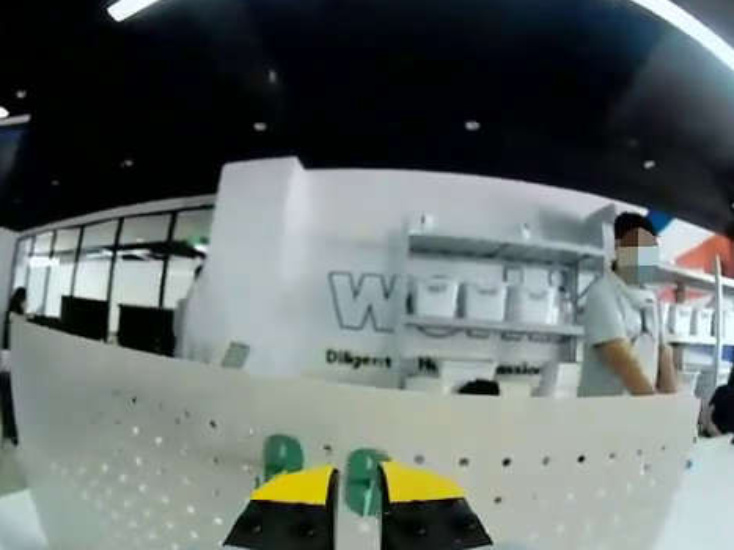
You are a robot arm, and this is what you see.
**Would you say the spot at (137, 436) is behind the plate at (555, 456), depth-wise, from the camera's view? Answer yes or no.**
Yes

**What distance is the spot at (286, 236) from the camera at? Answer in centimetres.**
265.5 centimetres

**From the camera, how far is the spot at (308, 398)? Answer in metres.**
0.177 metres

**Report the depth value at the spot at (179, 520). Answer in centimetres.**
17.2 centimetres

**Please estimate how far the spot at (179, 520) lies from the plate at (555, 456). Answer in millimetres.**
270 millimetres

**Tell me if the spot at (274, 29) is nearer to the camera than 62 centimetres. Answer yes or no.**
No

